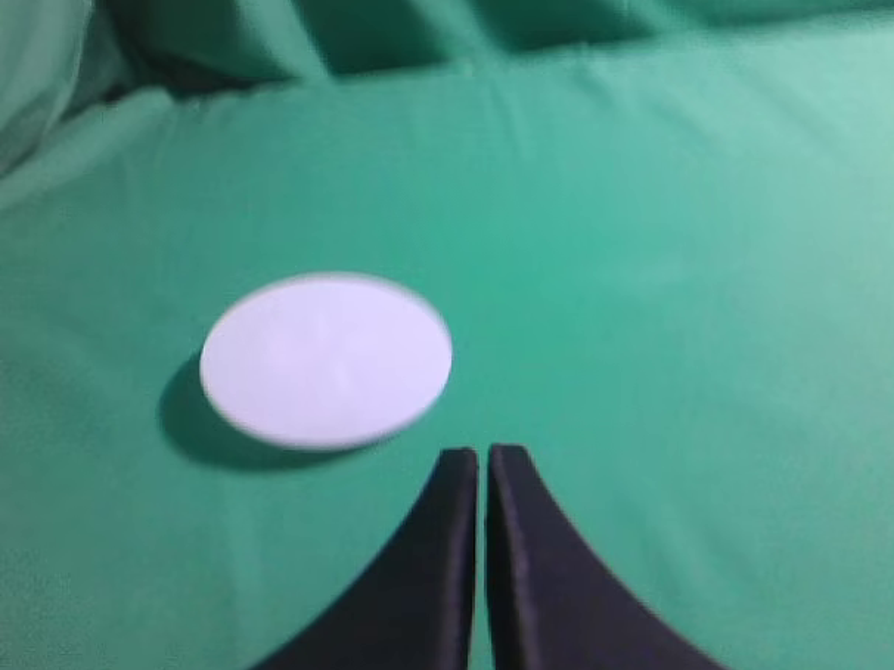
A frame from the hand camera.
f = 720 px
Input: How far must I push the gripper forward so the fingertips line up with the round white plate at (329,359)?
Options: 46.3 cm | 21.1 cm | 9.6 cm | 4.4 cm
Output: 21.1 cm
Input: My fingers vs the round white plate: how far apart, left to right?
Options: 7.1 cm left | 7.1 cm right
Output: 7.1 cm left
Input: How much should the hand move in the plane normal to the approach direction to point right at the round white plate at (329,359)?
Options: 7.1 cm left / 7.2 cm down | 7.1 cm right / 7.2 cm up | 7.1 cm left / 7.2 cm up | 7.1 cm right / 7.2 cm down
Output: 7.1 cm left / 7.2 cm down
